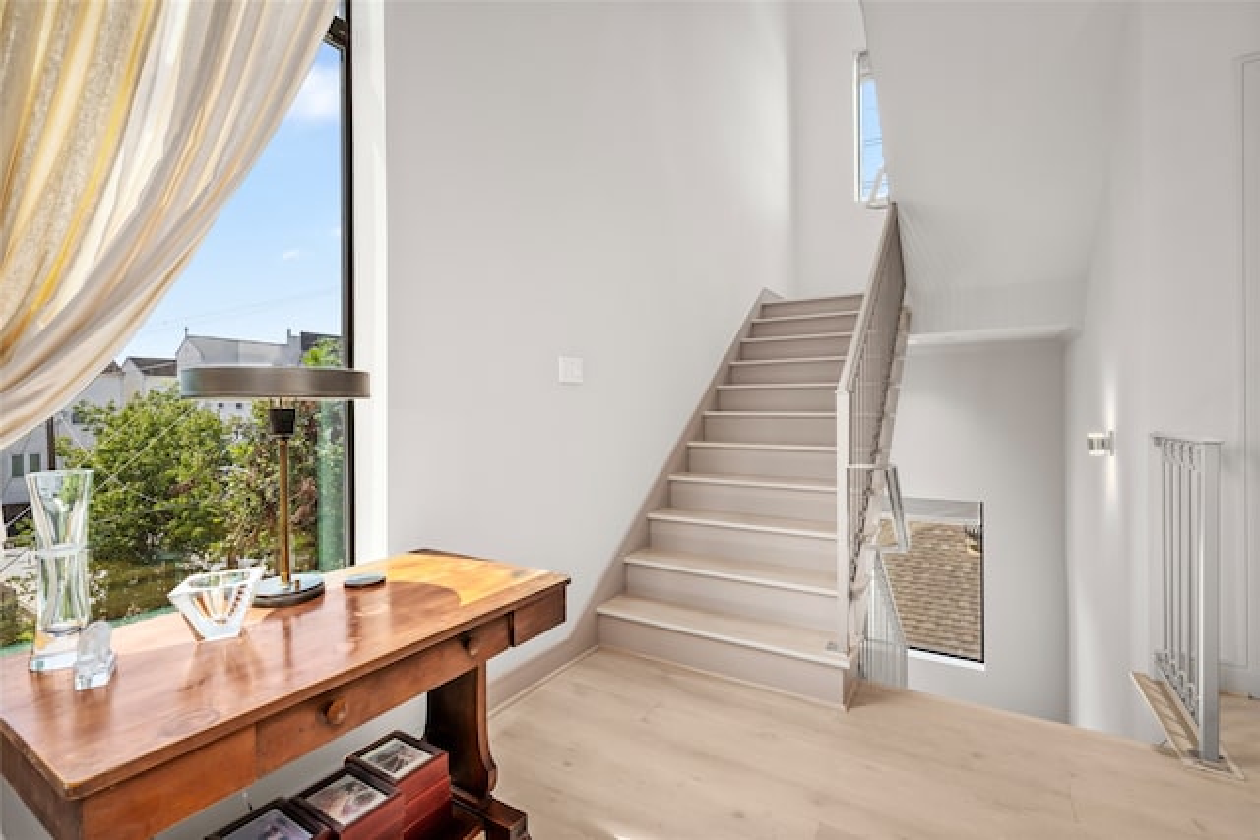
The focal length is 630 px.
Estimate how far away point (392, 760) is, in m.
1.568
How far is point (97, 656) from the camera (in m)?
1.077
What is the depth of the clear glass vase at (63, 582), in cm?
112.6
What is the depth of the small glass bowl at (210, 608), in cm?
126.4
